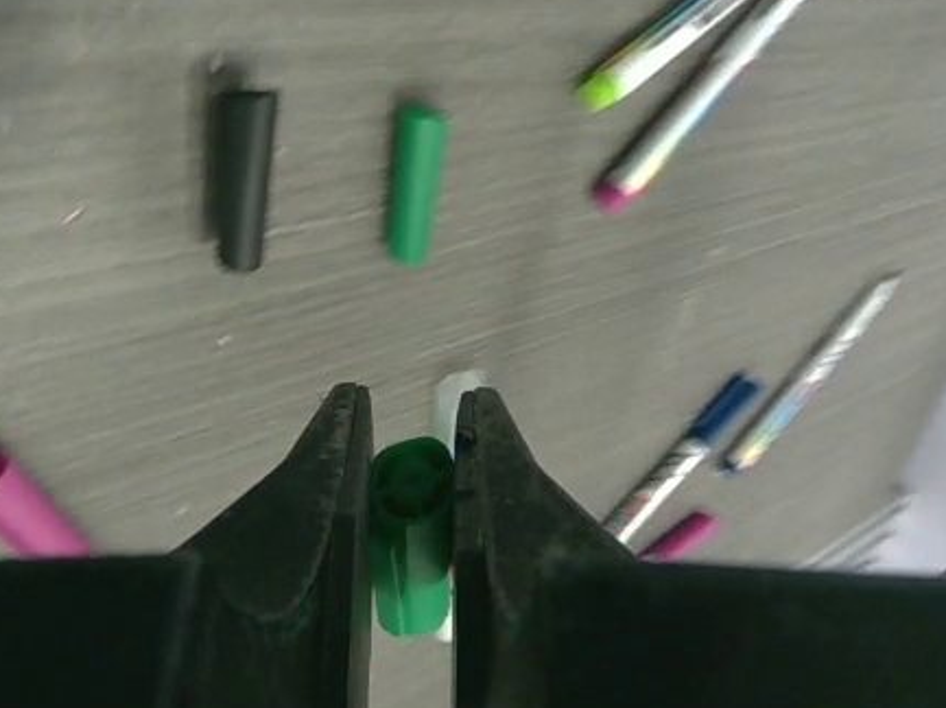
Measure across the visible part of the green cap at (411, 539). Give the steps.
Physical span ≈ 2.5 cm
Endpoints: (411, 440), (411, 634)
Span in the image = 634 − 440 = 194 px
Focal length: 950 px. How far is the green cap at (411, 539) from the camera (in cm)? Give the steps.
Depth = focal length × physical span / span in the image = 950 × 2.5 / 194 = 12.2 cm
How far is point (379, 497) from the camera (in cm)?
11.3
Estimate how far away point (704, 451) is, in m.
0.42
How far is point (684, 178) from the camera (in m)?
0.32
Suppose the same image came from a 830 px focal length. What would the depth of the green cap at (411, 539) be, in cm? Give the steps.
Depth = focal length × physical span / span in the image = 830 × 2.5 / 194 = 10.7 cm
